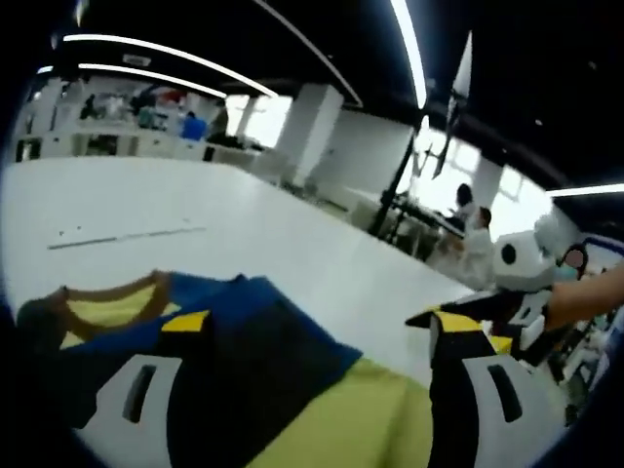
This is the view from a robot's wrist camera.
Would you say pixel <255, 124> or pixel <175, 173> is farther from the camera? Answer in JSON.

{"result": "pixel <255, 124>"}

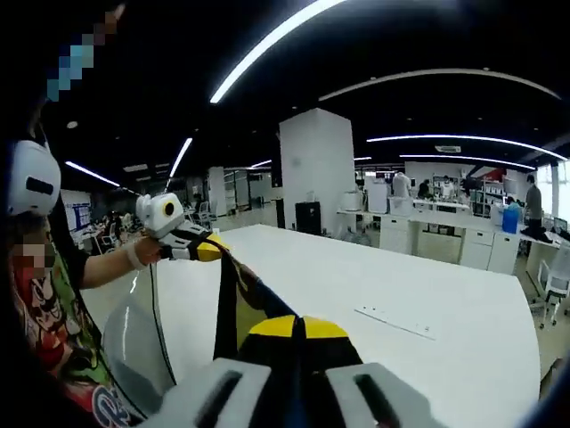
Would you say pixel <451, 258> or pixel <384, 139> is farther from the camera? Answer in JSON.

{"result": "pixel <384, 139>"}

